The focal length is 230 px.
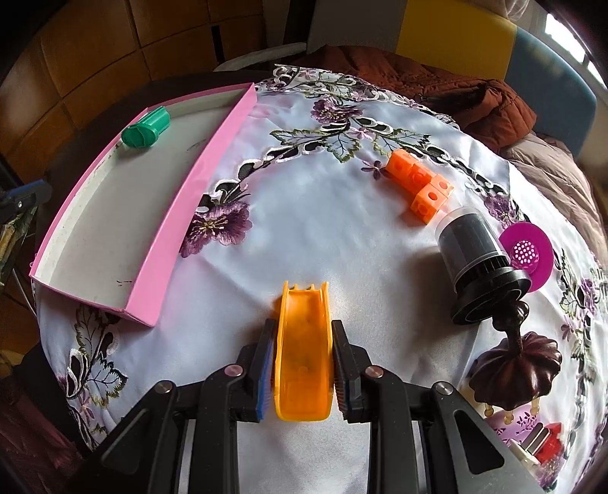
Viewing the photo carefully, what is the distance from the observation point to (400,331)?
0.406 feet

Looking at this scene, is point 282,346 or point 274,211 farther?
point 274,211

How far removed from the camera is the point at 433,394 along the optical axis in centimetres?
6.2

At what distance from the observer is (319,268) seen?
14.1 cm

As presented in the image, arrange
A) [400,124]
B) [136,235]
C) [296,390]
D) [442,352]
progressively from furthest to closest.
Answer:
[400,124] > [136,235] > [442,352] > [296,390]

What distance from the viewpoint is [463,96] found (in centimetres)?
33.2

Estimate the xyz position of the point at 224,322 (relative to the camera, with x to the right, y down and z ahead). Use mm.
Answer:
(-44, 32, 125)

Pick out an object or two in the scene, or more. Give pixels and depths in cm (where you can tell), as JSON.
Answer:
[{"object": "green flanged peg", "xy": [145, 127], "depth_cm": 19.5}, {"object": "black-capped clear canister", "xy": [475, 266]}, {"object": "embroidered tablecloth", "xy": [323, 228], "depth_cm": 15.4}, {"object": "magenta strainer disc", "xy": [526, 253]}, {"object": "pink box", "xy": [160, 243], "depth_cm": 12.0}]

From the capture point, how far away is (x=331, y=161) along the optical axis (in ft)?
0.605

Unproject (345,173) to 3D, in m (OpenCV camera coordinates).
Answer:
(0.036, -0.076, 0.178)

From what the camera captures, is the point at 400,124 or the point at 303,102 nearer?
the point at 400,124

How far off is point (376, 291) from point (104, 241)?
0.227 meters

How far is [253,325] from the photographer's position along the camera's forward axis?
12.4 centimetres

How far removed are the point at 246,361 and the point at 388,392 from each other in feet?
0.179

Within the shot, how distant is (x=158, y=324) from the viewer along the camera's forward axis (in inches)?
4.77

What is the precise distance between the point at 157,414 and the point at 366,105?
35.3 centimetres

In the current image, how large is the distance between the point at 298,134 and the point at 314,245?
14.2 cm

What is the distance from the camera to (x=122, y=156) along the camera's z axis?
8.75 inches
